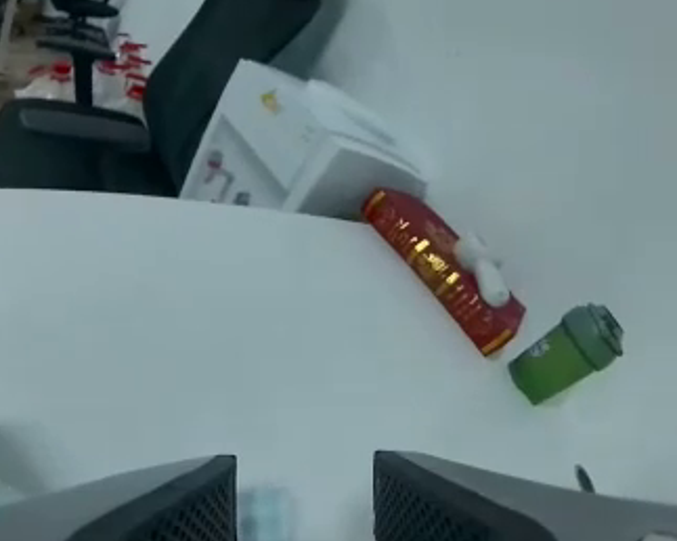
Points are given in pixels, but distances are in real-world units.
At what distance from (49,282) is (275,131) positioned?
0.385 metres

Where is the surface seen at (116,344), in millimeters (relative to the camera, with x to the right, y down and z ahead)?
(-114, 37, 139)

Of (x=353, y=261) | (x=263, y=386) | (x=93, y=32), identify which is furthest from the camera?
(x=93, y=32)

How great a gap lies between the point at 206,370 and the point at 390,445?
0.441 ft

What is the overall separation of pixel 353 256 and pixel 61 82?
130.4 cm

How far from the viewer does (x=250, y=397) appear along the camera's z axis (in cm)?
16.7

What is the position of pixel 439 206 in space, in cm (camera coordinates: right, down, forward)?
(19.9, -12.7, 62.1)

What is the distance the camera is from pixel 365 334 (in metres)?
0.277

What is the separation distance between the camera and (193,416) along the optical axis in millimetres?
138

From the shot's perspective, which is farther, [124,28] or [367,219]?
[124,28]

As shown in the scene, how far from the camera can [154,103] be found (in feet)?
2.762

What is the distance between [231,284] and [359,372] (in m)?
0.117

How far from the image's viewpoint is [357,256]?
0.378 metres

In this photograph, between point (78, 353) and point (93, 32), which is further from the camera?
point (93, 32)

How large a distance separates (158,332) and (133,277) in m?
0.042

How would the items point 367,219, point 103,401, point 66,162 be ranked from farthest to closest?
point 66,162 > point 367,219 > point 103,401

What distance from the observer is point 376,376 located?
24.5cm

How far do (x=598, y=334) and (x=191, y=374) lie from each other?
46.3 centimetres

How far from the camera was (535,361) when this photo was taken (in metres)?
0.408

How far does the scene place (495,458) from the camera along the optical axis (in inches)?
10.38

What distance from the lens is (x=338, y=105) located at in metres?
0.507

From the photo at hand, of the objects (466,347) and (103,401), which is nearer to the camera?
(103,401)

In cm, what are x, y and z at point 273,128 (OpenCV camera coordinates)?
(-9.3, -21.2, 45.1)
